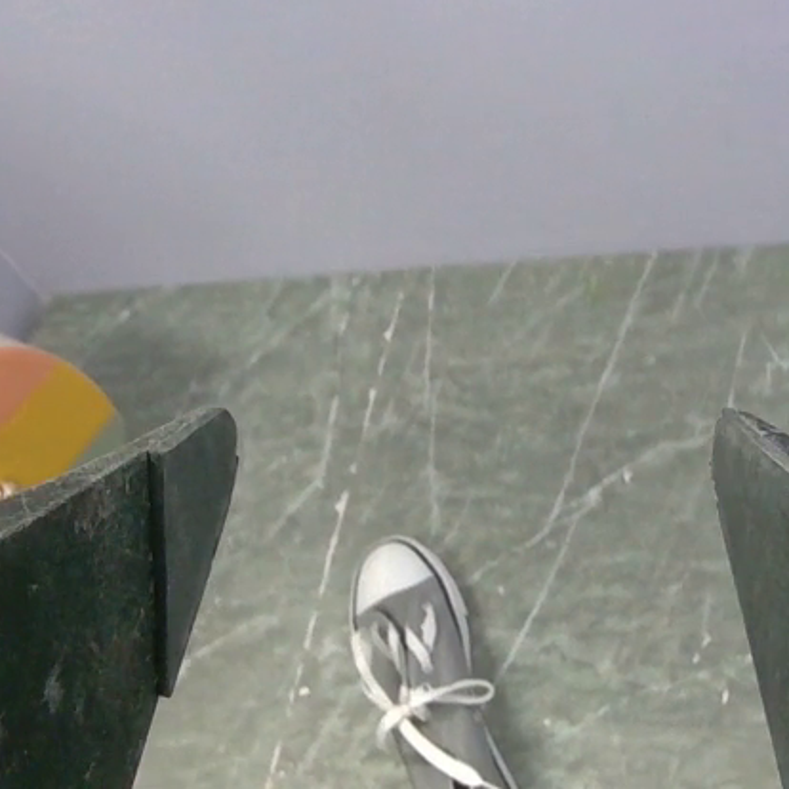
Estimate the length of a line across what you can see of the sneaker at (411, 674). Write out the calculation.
Physical span ≈ 7.8 cm
Edge pixels: (364, 689), (468, 658)
Span in the image = √((468 - 364)² + (689 - 658)²) = 109 px
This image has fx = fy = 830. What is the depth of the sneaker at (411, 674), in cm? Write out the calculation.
Depth = focal length × physical span / span in the image = 830 × 7.8 / 109 = 59.4 cm
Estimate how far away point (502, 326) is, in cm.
84.0
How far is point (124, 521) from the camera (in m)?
0.107
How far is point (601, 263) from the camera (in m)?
0.856
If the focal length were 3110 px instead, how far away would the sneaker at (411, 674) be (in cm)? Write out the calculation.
Depth = focal length × physical span / span in the image = 3110 × 7.8 / 109 = 222.6 cm
